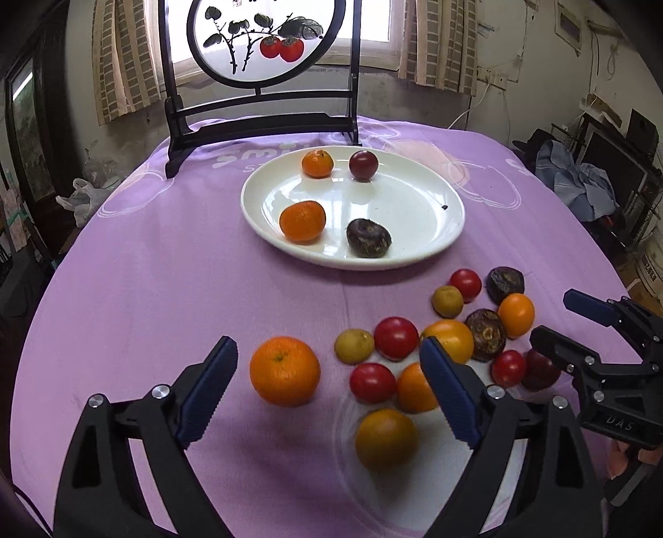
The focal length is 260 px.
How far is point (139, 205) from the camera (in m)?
0.303
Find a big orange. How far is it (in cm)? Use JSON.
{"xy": [284, 368], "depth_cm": 13.9}
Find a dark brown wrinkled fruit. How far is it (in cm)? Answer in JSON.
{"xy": [369, 240], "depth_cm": 21.8}
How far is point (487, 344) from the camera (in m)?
0.162
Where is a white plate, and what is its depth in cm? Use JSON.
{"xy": [406, 195], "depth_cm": 31.3}
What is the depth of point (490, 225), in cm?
28.8
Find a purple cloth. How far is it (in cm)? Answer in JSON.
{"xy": [166, 271], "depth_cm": 22.4}
